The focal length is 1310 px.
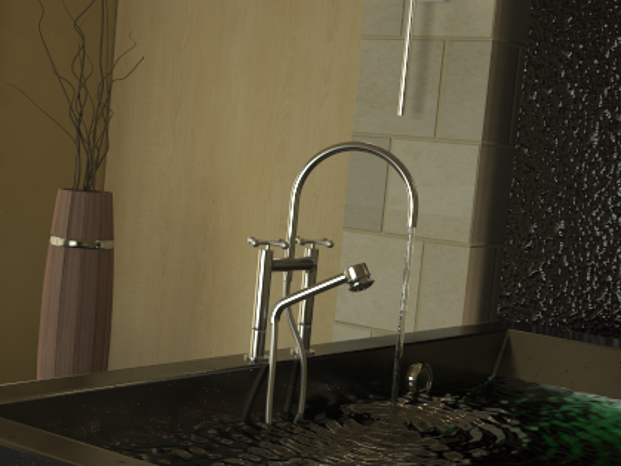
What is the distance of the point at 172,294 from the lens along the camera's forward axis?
5.19m

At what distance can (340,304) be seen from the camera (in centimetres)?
435

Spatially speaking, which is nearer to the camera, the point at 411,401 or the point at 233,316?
the point at 411,401

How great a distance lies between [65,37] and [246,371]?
2.85 m

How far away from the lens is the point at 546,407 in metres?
3.12

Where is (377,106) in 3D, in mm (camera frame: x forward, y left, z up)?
(4269, -208, 403)

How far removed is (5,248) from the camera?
4.98m

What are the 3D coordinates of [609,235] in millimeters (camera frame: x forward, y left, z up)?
(3861, -839, -9)

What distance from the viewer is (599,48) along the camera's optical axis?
12.7 feet

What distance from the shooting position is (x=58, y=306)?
14.0 feet

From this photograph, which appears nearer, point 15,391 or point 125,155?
point 15,391

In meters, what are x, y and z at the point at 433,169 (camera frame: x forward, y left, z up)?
(4.16, -0.38, 0.19)

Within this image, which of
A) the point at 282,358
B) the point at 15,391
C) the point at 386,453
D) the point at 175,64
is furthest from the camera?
the point at 175,64

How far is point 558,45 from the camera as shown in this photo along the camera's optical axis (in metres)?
3.94

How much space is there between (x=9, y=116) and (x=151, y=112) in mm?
597

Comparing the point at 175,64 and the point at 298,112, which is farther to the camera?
the point at 175,64

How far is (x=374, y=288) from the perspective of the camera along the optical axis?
4280 mm

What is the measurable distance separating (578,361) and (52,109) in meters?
2.53

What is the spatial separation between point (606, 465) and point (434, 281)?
5.28 ft

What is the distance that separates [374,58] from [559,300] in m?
0.97

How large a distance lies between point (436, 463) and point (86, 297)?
6.73 ft

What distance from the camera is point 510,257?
4030 millimetres

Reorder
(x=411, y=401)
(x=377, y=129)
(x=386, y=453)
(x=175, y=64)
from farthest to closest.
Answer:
1. (x=175, y=64)
2. (x=377, y=129)
3. (x=411, y=401)
4. (x=386, y=453)
